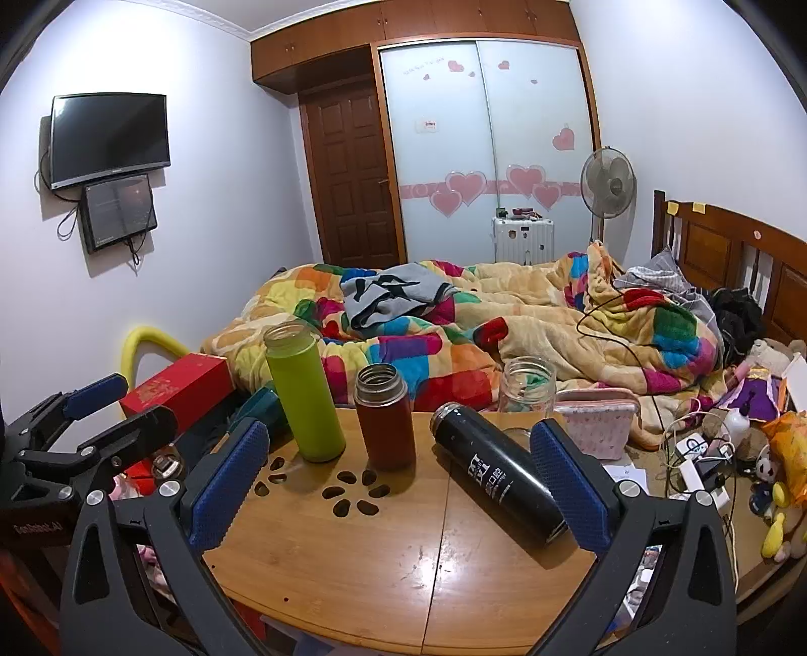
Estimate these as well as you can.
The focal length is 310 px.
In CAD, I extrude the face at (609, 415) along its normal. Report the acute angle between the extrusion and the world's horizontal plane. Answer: 12°
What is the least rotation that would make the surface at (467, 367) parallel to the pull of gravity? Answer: 60°
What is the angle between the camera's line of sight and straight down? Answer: 66°
